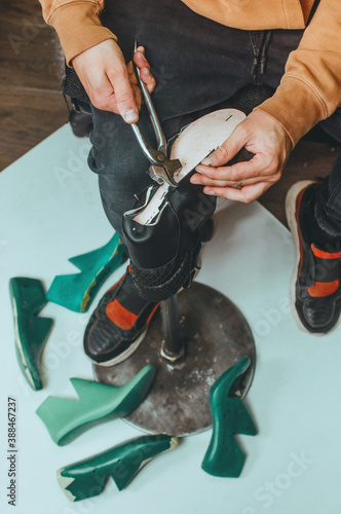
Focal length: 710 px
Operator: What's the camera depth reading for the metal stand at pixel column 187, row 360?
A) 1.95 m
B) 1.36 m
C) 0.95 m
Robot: B) 1.36 m
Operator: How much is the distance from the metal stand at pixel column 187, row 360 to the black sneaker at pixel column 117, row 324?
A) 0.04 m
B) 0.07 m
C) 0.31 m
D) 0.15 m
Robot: D) 0.15 m
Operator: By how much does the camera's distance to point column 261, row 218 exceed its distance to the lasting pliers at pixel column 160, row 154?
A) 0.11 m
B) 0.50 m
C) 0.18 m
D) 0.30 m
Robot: B) 0.50 m
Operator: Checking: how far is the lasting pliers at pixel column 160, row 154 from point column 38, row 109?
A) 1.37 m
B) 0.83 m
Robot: B) 0.83 m
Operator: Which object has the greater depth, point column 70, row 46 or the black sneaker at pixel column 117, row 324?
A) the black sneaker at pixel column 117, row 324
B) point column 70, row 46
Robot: A) the black sneaker at pixel column 117, row 324
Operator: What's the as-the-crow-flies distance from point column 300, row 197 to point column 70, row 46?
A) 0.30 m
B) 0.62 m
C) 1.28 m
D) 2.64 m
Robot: B) 0.62 m
